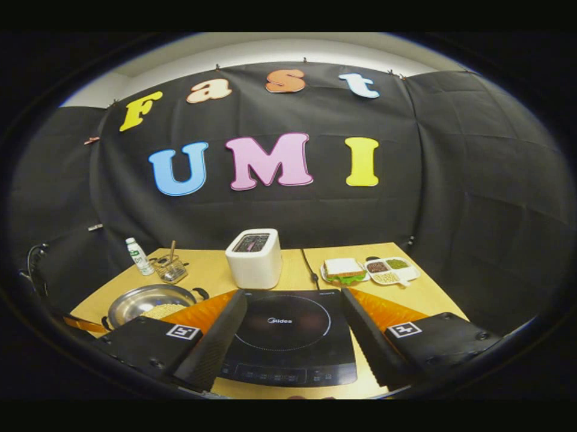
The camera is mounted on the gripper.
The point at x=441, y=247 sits 66.4 cm from the camera.
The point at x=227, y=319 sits 9.1 cm from the camera.
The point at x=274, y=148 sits 75.9 cm from the camera.
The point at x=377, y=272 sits 51.1 cm from the camera.
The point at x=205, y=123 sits 74.3 cm from the camera.
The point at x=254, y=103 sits 69.6 cm from the camera.
